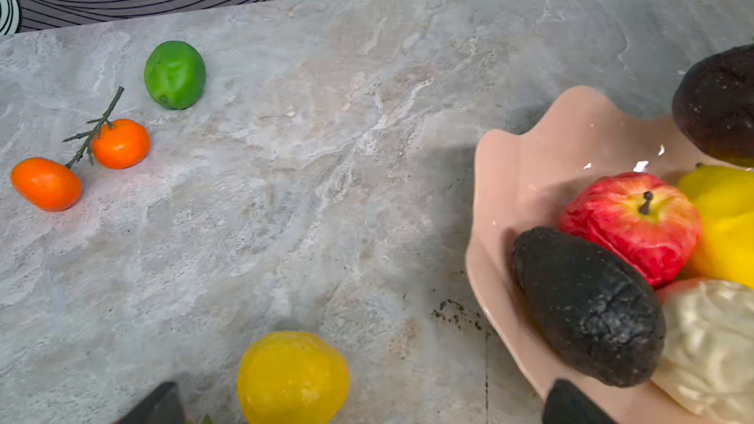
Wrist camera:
- What is the Euclidean distance from the gripper fingertips to the yellow fruit at (290, 388) in cm?
= 10.8
